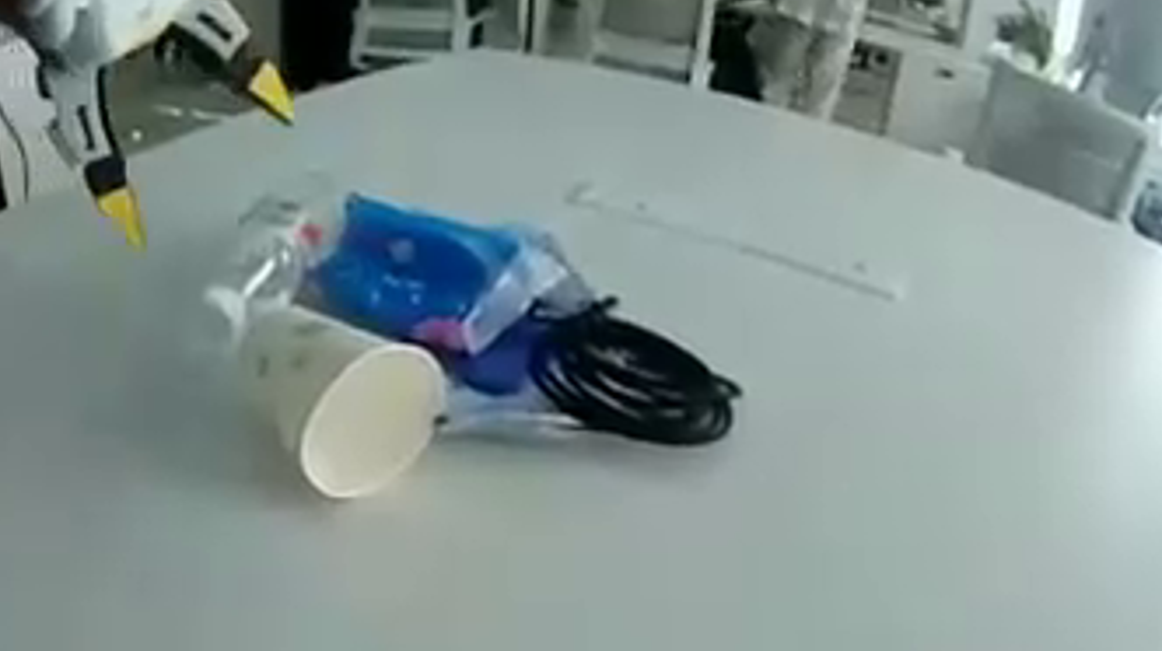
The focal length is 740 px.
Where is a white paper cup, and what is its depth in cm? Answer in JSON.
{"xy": [351, 400], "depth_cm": 30.4}
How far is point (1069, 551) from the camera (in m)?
0.314
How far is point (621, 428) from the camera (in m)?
0.356
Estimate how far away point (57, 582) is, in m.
0.259
